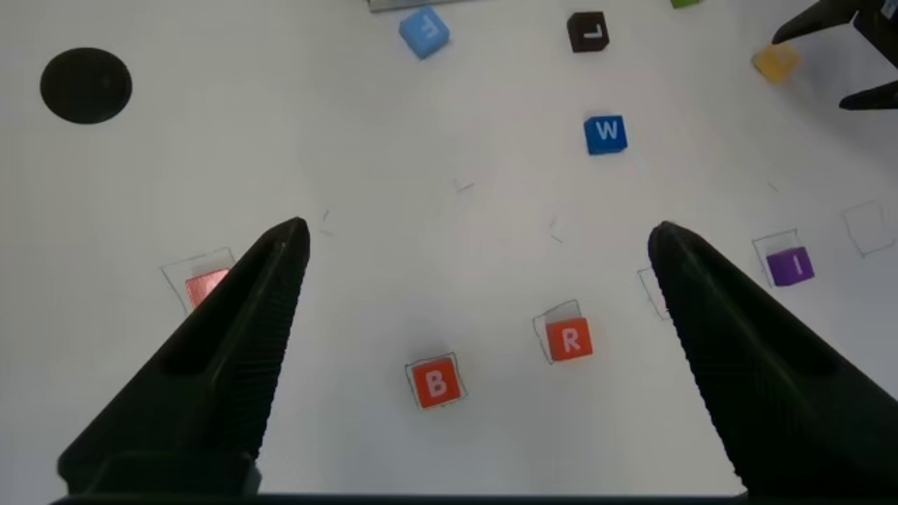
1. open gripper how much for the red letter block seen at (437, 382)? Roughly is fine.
about 3 centimetres
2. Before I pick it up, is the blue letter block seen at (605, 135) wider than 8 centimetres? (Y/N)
N
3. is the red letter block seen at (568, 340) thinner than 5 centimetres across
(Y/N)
Y
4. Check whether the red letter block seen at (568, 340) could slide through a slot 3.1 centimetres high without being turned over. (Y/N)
Y
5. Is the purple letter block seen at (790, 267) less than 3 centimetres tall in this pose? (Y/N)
Y
